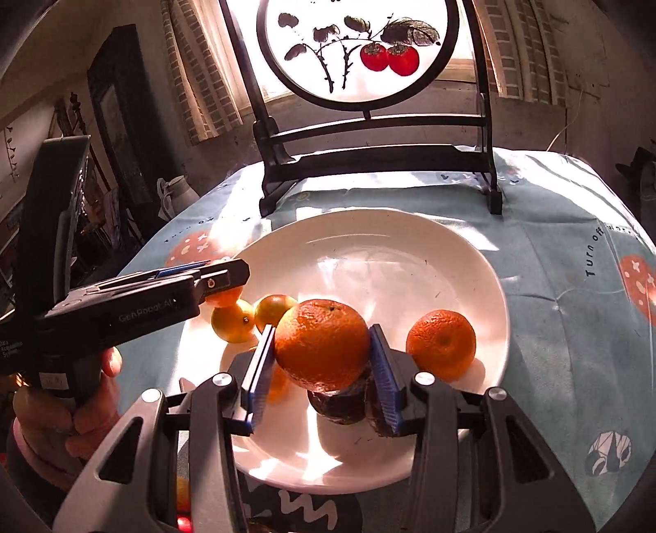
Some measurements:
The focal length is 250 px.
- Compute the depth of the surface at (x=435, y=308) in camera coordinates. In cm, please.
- About 18.2 cm.
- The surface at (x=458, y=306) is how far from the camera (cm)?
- The surface at (x=458, y=306) sits about 17.4 cm away.
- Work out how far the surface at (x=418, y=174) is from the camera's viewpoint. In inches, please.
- The surface at (x=418, y=174) sits about 15.0 in away.
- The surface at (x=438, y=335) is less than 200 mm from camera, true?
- Yes
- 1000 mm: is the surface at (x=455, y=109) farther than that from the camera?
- No
